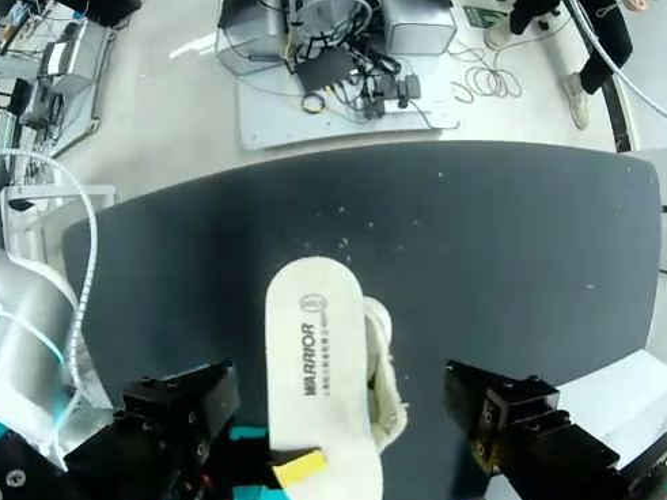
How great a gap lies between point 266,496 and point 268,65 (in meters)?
1.18

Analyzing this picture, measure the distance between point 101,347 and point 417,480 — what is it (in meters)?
0.65

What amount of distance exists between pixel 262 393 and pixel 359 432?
247 mm

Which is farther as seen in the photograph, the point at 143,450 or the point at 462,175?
the point at 462,175

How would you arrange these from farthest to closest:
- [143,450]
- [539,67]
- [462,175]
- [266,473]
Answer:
[539,67] → [462,175] → [266,473] → [143,450]

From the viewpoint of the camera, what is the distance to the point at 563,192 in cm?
29.8

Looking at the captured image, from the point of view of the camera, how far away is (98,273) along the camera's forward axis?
378mm

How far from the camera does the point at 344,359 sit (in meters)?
0.18

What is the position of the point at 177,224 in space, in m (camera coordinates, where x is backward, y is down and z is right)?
(-0.351, -0.037, -0.213)

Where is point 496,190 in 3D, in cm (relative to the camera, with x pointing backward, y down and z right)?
(-30.9, -7.6, 20.0)

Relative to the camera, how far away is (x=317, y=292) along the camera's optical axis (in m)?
0.18

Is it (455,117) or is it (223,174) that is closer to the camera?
(223,174)

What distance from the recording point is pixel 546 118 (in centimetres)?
90.1

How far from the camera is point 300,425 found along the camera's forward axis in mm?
174

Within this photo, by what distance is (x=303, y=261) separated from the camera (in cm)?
18.2

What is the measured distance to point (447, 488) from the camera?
381 millimetres

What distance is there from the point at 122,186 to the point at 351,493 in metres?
1.54

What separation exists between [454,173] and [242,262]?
281mm

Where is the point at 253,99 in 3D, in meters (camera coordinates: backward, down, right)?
(-0.949, -0.568, -0.301)

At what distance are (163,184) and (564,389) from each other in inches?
58.91

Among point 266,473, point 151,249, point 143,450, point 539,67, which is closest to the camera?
point 143,450

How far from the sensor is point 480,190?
31.2 cm

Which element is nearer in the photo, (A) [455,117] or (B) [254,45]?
(B) [254,45]
